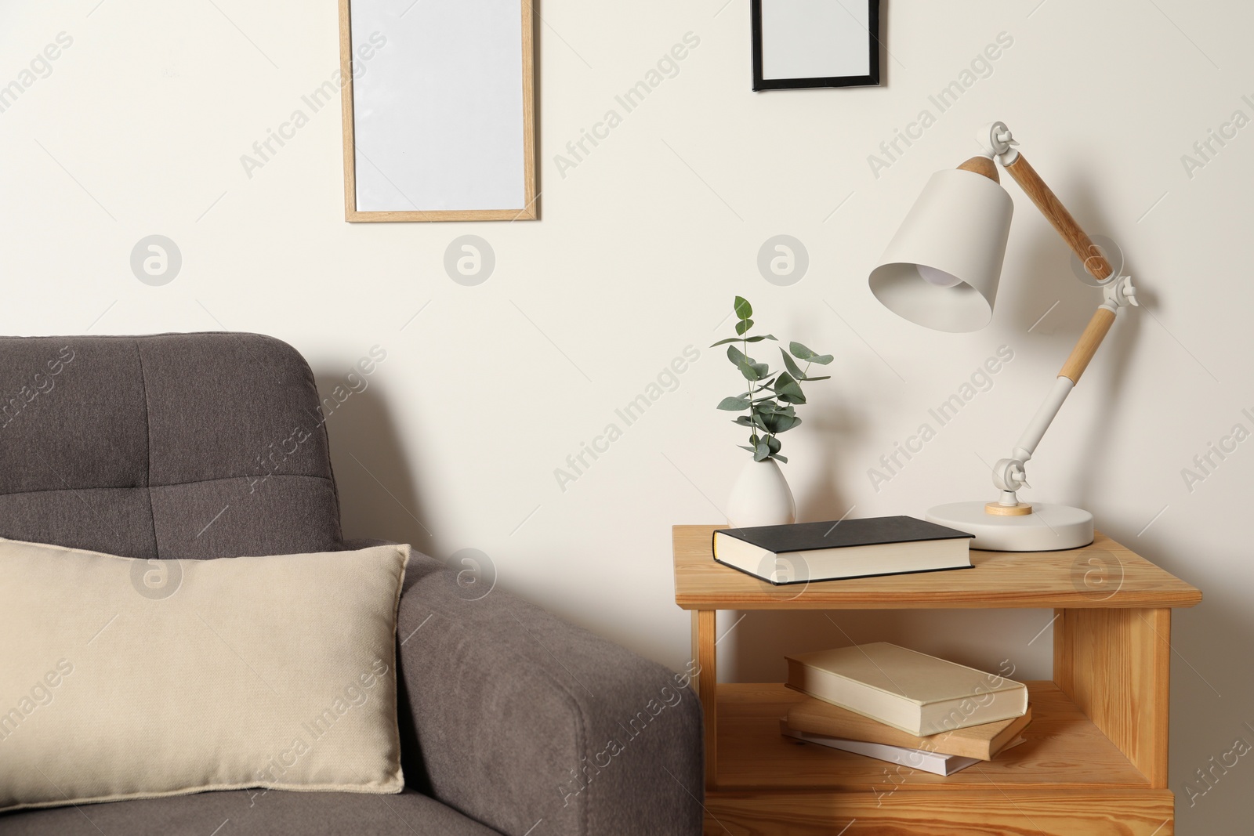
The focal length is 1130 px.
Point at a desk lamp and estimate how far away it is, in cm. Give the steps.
Position in the image: (965, 298)
Edges: (980, 133), (1036, 551)
Size in pixels = sqrt((1036 - 980)^2 + (551 - 133)^2) = 422 px
Physical size ≈ 41.0 cm
Depth = focal length * physical size / size in pixels = 1130 * 41.0 / 422 = 109.8 cm
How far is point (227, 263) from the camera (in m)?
1.28
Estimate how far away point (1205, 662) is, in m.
1.28
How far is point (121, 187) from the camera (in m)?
1.27
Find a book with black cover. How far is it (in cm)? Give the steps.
Position in the image: (842, 549)
Edges: (714, 551), (969, 541)
Size in pixels = sqrt((969 - 714)^2 + (551 - 541)^2) = 255 px
Physical size ≈ 23.5 cm
Depth = focal length * physical size / size in pixels = 1130 * 23.5 / 255 = 104.1 cm
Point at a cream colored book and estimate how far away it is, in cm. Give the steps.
Position in the image: (906, 687)
Edges: (788, 670), (1026, 707)
Size in pixels = sqrt((1026 - 788)^2 + (707 - 670)^2) = 241 px
Physical size ≈ 22.5 cm
Depth = focal length * physical size / size in pixels = 1130 * 22.5 / 241 = 105.5 cm
